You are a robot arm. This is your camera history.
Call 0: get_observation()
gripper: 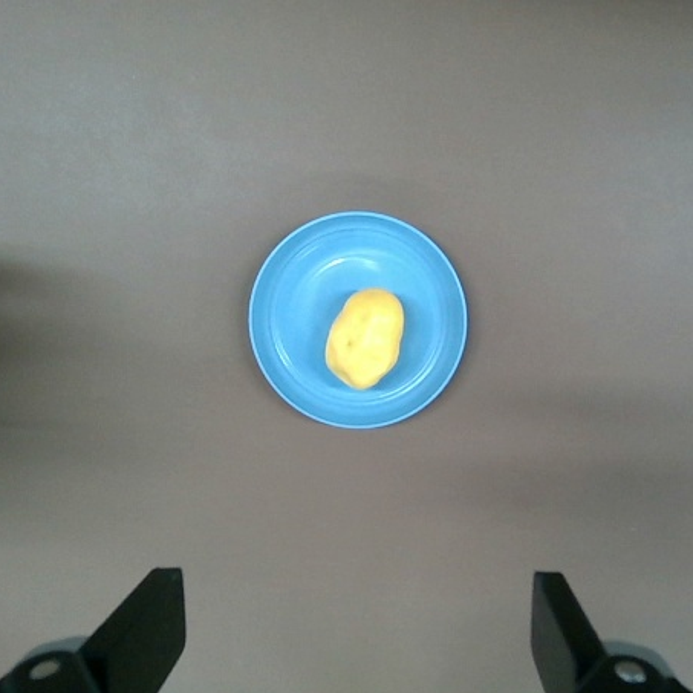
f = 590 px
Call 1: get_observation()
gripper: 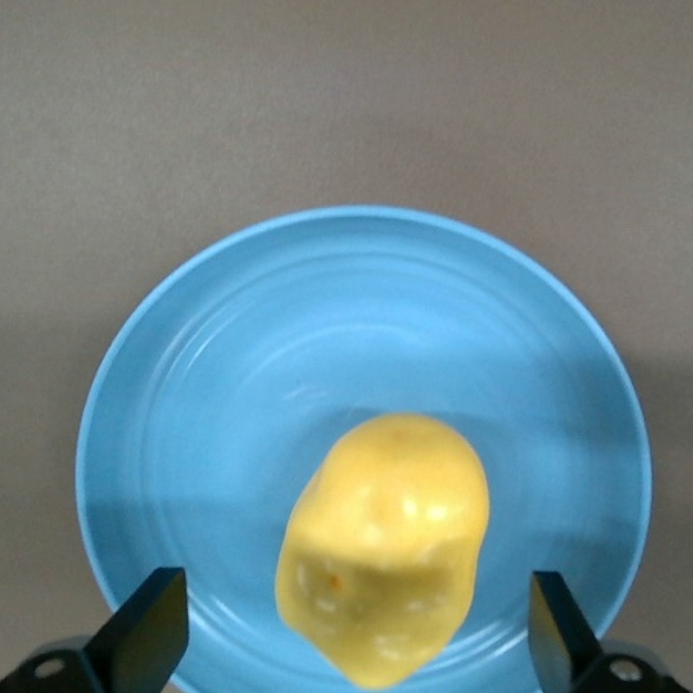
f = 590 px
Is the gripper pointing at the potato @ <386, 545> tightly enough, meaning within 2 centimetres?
Yes
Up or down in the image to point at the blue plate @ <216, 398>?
Up
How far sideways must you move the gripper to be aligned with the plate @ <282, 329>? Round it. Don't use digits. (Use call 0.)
Left ten centimetres
